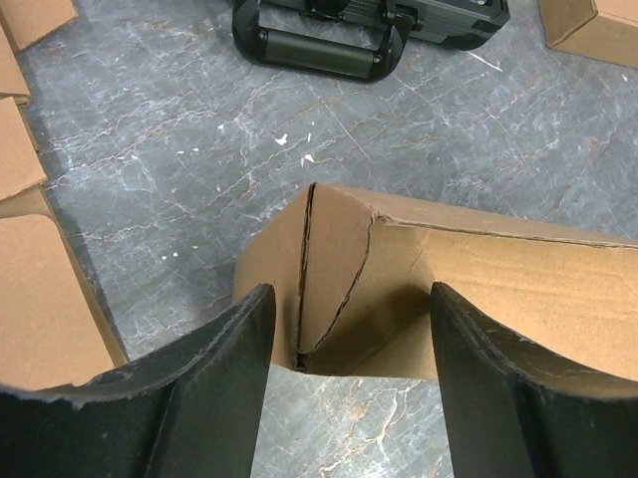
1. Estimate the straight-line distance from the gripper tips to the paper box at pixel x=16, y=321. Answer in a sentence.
Distance is 20.5 cm.
